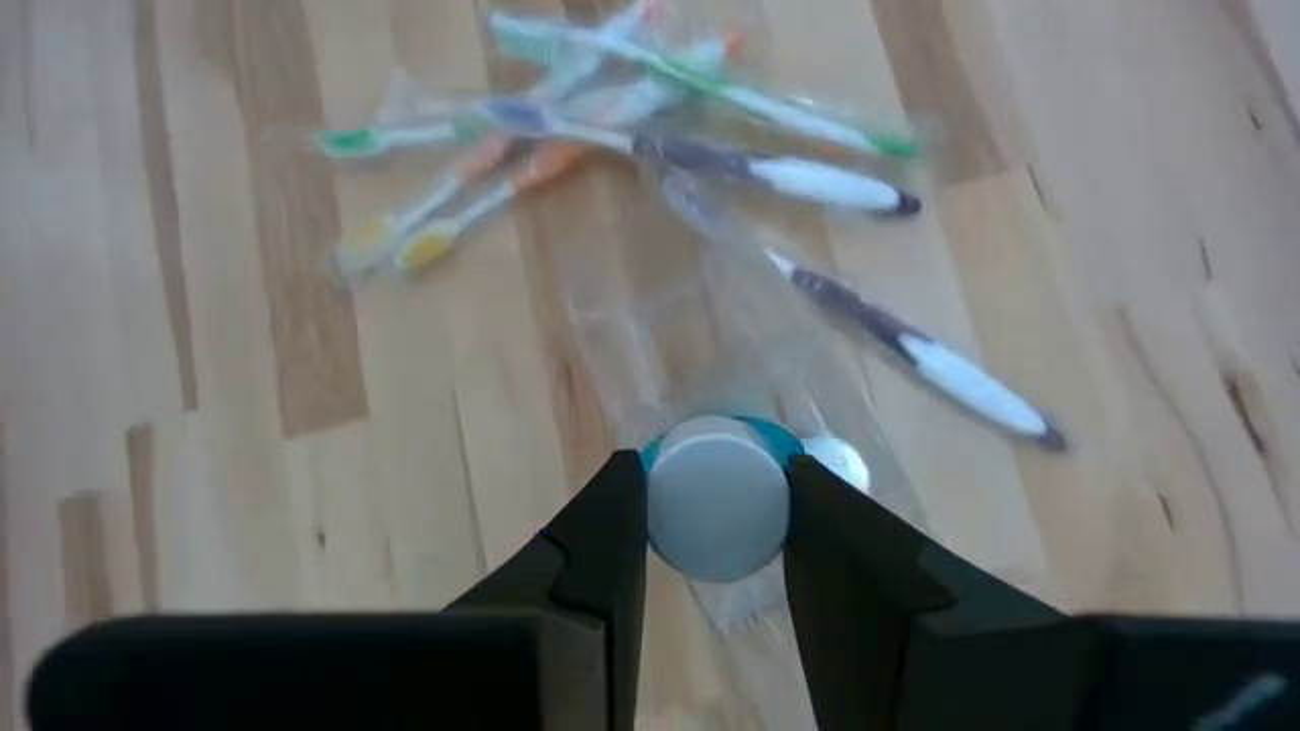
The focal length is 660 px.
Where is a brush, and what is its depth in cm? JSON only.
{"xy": [823, 183], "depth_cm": 26.6}
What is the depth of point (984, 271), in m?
0.262
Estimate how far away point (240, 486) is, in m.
0.312
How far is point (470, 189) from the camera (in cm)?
30.5
